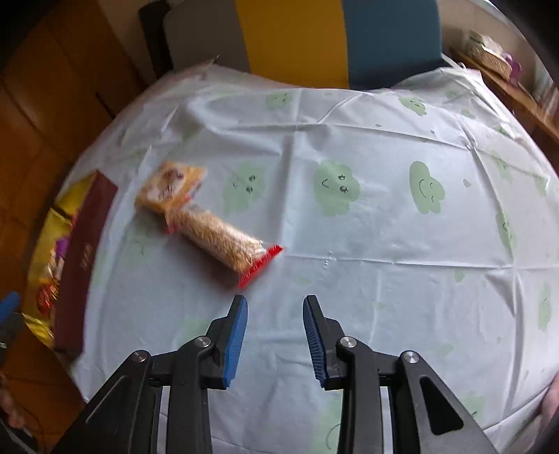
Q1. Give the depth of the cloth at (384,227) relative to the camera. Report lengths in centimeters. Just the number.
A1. 16.6

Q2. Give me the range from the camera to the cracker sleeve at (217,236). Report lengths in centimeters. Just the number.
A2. 16.4

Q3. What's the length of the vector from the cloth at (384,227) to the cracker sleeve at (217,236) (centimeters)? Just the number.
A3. 13.9

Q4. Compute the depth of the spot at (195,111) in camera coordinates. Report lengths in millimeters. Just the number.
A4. 288

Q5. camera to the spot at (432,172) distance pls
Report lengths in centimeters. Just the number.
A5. 17.6

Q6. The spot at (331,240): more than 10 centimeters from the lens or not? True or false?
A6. true

